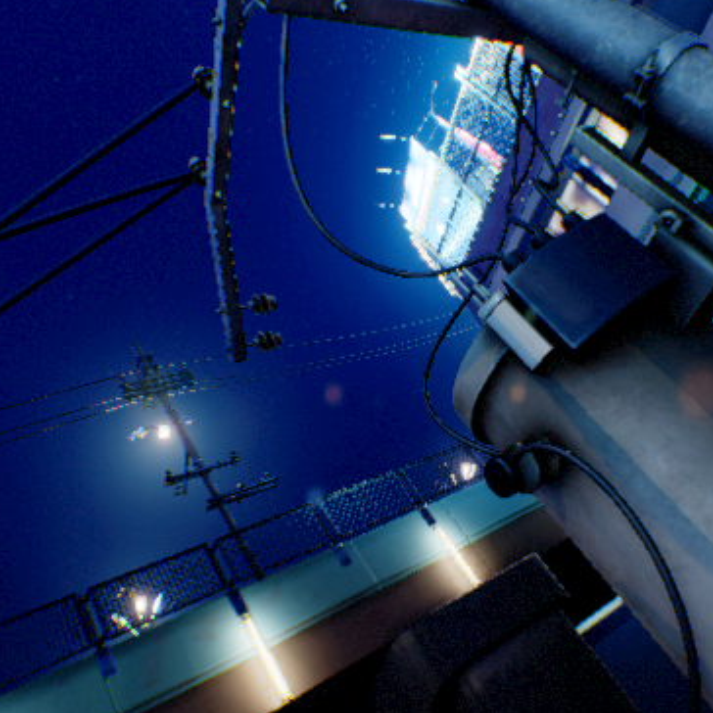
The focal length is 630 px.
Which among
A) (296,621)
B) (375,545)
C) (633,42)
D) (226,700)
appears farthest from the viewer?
(375,545)

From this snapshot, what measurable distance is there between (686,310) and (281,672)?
12.8m

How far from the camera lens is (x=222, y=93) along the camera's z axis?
3.57 meters

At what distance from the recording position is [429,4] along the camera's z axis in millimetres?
2032

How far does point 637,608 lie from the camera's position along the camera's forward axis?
1.61 meters

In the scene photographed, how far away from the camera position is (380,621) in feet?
44.6

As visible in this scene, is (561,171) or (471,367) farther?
(561,171)

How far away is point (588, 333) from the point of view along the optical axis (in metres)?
1.54

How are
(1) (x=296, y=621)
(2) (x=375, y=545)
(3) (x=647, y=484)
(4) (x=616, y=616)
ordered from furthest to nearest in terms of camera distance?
(4) (x=616, y=616) → (2) (x=375, y=545) → (1) (x=296, y=621) → (3) (x=647, y=484)

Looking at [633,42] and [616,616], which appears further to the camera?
[616,616]

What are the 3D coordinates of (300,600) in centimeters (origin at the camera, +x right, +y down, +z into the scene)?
(-112, 535, 1360)

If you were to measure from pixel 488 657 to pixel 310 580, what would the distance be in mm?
4231

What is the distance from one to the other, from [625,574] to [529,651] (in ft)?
42.9

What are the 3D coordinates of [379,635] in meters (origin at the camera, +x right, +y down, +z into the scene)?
(0.56, 6.12, 13.35)

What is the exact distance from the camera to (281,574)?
14.0 meters

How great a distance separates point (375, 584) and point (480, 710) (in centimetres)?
355

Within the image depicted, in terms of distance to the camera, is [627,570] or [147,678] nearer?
[627,570]

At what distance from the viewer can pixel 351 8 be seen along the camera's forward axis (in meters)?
1.92

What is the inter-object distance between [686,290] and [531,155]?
1.23m

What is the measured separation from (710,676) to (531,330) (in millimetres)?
1003

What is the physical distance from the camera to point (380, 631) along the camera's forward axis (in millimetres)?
13424

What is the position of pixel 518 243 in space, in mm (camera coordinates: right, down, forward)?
(3928, -2629, 14692)

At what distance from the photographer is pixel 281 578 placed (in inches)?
547
